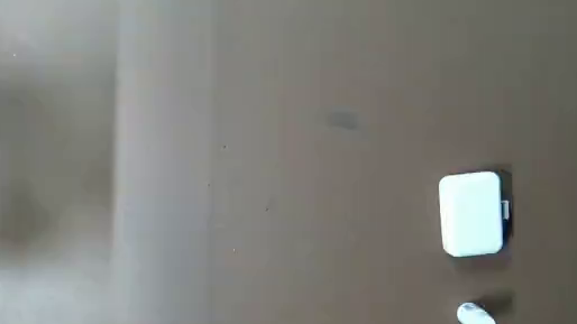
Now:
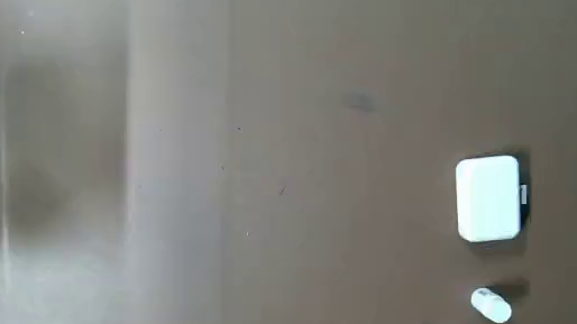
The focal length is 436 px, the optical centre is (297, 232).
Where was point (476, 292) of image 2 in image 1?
[462, 306]
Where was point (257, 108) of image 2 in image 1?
[243, 127]
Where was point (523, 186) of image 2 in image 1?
[505, 202]
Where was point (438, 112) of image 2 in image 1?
[420, 130]
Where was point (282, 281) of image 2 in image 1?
[269, 297]
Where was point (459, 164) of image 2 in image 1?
[442, 180]
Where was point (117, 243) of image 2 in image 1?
[105, 260]
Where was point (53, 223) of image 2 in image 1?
[43, 240]
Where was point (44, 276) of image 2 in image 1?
[33, 293]
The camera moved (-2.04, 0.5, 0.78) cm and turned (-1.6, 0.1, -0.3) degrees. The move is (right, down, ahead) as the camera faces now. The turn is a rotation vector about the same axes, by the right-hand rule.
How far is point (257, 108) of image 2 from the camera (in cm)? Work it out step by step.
Same point in image 1: (243, 127)
Lens distortion: small
Without the rotation = (243, 127) rotated by (1.6, -0.1, 0.3) degrees = (242, 114)
Disparity in x = 242 − 257 = -15 px
Pixels from centre = 242 − 297 = -55 px
Depth = (focal length × move right − pixels from centre × move ahead) / disparity = (436 × (-2.04) − (-55) × 0.78) / (-15) = (-889.44 − (-42.9)) / (-15) = -846.54 / (-15) = 56.4 cm
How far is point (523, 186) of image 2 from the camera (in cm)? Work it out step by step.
Same point in image 1: (505, 202)
Lens distortion: small
Without the rotation = (505, 202) rotated by (1.6, -0.1, 0.3) degrees = (505, 191)
Disparity in x = 505 − 523 = -18 px
Pixels from centre = 505 − 297 = 208 px
Depth = (focal length × move right − pixels from centre × move ahead) / disparity = (436 × (-2.04) − 208 × 0.78) / (-18) = (-889.44 − 162.24) / (-18) = -1051.68 / (-18) = 58.4 cm
